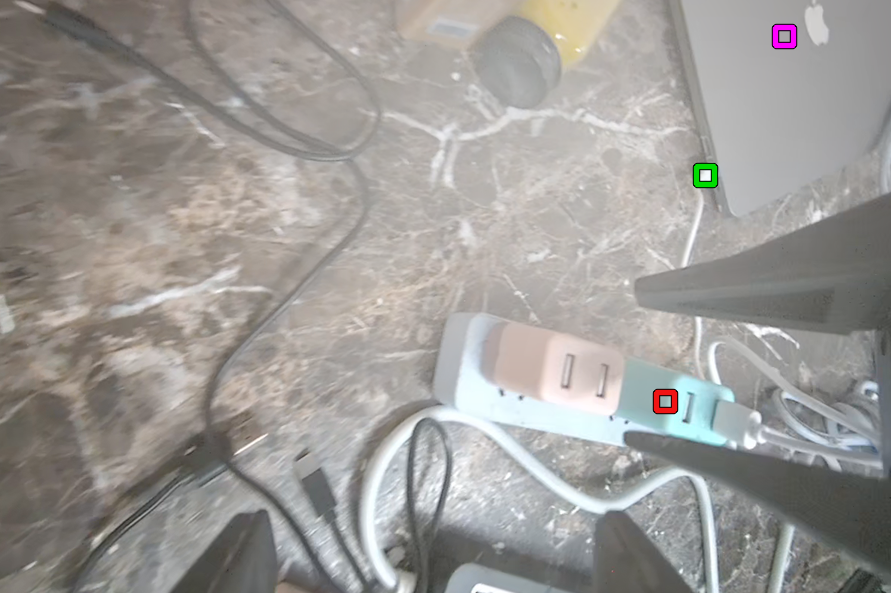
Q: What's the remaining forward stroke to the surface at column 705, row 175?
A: roughly 0.256m
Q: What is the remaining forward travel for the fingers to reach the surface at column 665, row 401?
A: roughly 0.104m
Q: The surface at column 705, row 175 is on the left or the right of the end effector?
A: right
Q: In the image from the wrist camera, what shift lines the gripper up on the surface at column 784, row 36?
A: right: 0.267m, then up: 0.052m
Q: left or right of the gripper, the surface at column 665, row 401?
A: right
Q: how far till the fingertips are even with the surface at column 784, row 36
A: roughly 0.345m
